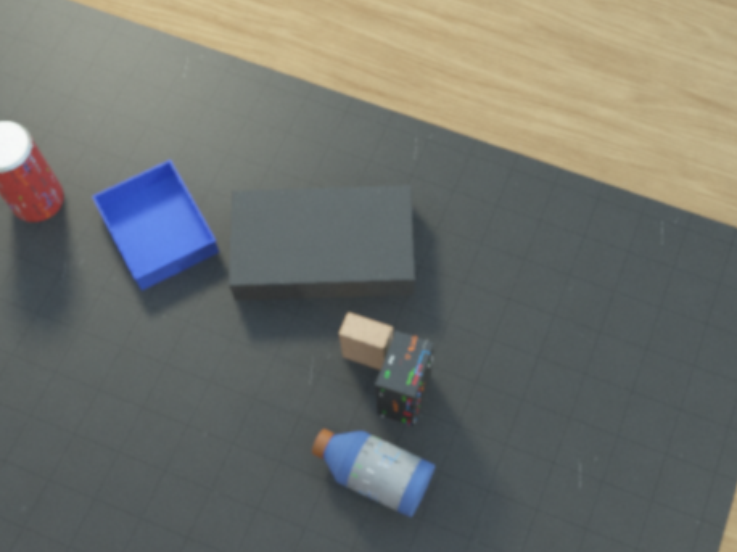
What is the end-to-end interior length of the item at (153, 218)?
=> 12.4 centimetres
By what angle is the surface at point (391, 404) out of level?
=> 90 degrees
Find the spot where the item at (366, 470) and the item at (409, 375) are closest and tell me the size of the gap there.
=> 3.3 centimetres
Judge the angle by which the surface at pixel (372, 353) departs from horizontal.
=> 89 degrees
